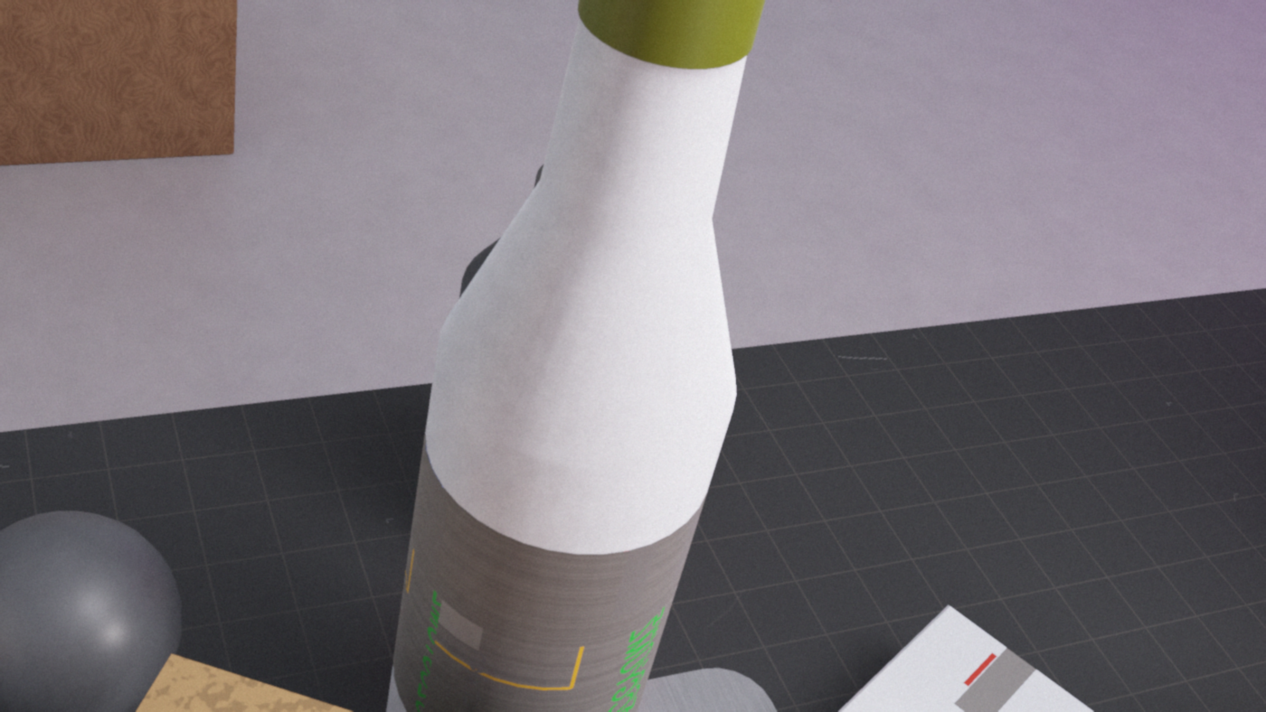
Identify whichever of the ball at 82,614 and the spot at 1032,362 lies farther from the camera.
the spot at 1032,362

Checking: how far is the spot at 495,451 from my camera right now?
27.9 centimeters

Length of the straight line joining the spot at 119,698 and the ball at 82,614?
2.4 centimeters

Next: the spot at 327,35 or the spot at 119,698, which is closer to the camera?
the spot at 119,698

is the spot at 600,28 further away than 10 centimeters from cam
Answer yes or no.
yes

Could you estimate how far the spot at 749,192 is from the camera?
202.3 centimeters

